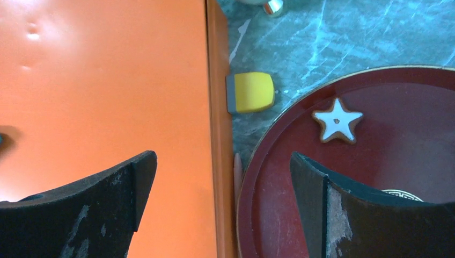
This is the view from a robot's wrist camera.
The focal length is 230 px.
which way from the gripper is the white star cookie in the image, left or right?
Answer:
right
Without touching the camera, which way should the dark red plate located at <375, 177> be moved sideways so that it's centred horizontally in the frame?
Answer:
left
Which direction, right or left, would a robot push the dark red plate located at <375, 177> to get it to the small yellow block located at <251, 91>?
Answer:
left
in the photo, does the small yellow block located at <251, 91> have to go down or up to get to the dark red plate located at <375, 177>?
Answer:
down
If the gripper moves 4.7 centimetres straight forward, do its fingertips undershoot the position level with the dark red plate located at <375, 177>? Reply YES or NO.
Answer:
NO
